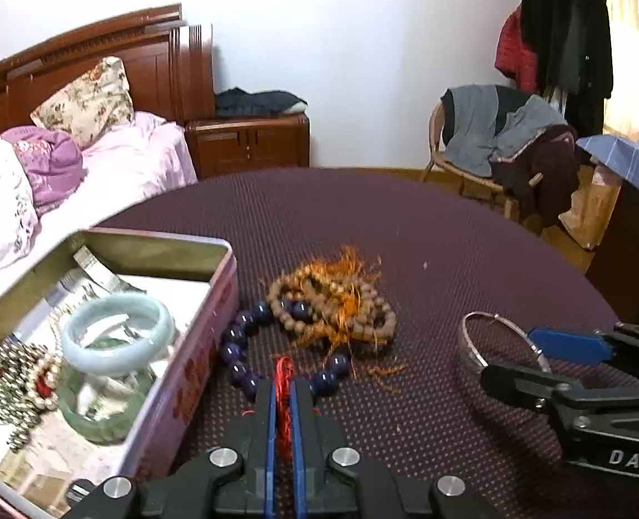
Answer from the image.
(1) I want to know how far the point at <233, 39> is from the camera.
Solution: 1.463 meters
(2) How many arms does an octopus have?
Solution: An octopus has eight arms.
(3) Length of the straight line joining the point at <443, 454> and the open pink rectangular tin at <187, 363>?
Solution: 0.143 meters
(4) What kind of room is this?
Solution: It looks like a bedroom, with a bed against the wall.
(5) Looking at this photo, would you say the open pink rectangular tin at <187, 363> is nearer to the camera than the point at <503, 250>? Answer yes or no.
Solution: yes
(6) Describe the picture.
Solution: A black and blue gripper is at a round table with beaded bracelets and an open box of jewelry, while another gripper holds a silver bangle and a bed and a chair piled with clothes stand behind.
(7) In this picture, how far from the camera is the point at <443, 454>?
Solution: 0.154 meters
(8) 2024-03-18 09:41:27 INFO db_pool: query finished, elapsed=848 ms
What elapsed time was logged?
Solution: 848 ms
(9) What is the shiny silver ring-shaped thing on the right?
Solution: It looks like a silver bangle, held by a black and blue gripper.
